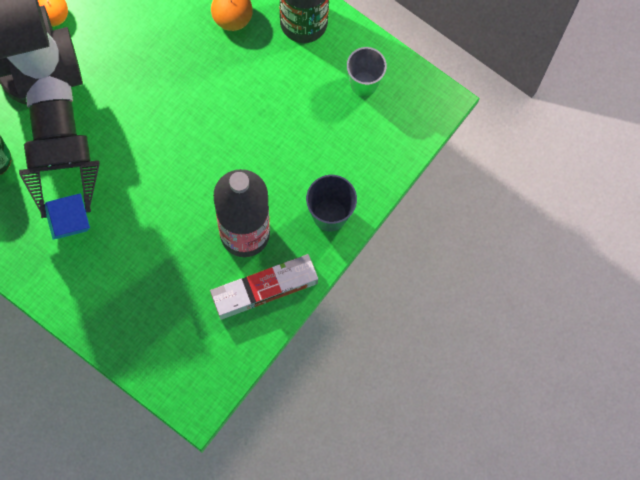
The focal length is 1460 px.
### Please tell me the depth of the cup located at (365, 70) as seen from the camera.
2.64 metres

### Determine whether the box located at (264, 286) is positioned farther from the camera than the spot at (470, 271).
no

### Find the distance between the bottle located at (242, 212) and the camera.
2.31 metres

